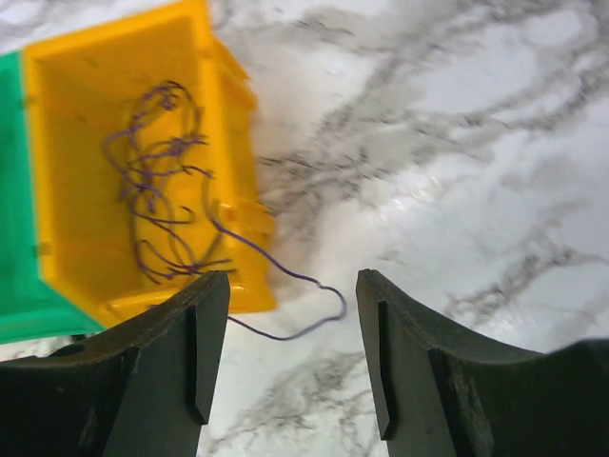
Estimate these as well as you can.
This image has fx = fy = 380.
Need to know: does aligning with the yellow bin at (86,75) require a leftward move of the jaws? Reply YES or NO.

YES.

Along the approach direction, how far must the gripper still advance to reach the yellow bin? In millimeters, please.

151 millimetres.

